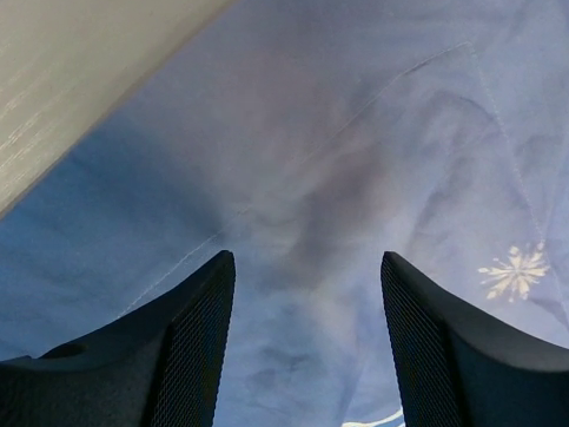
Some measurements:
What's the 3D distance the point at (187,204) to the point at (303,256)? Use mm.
46 mm
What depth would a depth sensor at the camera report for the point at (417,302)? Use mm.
102 mm
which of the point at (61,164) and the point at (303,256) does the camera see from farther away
The point at (303,256)
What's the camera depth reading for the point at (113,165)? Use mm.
140 mm
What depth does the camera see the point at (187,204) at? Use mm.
151 mm
